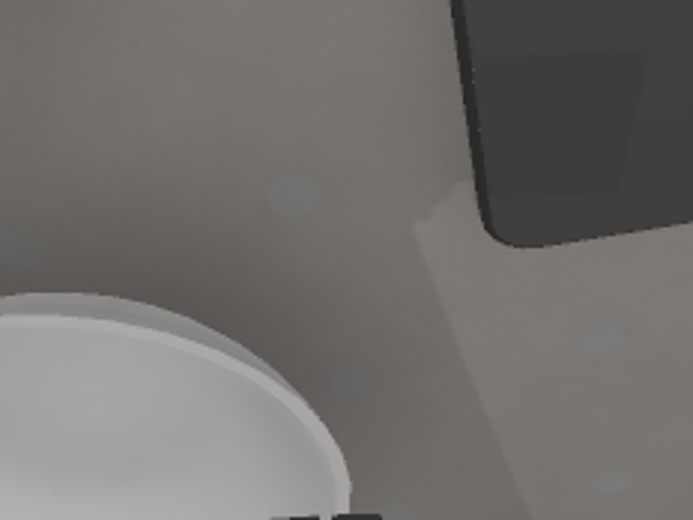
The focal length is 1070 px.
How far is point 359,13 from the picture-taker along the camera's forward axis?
7.16 inches

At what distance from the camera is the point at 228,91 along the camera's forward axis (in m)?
0.19

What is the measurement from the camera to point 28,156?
20.0 cm

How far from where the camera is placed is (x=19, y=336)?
0.749 ft

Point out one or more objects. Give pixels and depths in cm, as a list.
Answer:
- bowl [82, 473]: 26.3 cm
